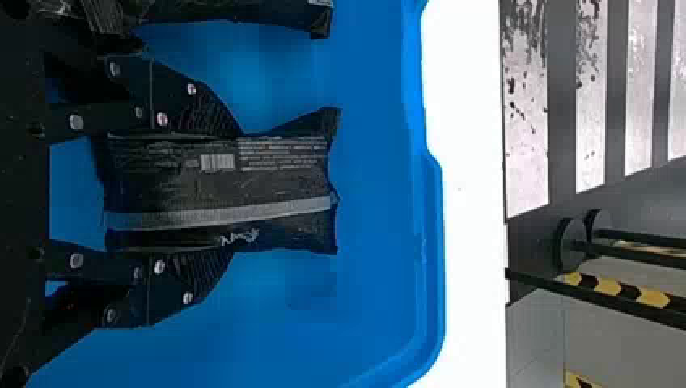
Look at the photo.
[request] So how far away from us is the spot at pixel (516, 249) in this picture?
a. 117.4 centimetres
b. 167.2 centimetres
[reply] b
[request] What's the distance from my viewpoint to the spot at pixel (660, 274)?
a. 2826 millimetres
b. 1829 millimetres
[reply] b
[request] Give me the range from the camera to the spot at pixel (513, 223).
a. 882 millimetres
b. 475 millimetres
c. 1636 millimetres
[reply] c
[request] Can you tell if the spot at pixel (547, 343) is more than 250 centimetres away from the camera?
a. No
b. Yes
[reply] a
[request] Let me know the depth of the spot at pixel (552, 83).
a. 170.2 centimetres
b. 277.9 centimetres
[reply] a
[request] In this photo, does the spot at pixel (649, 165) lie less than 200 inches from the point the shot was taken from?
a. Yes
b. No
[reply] a
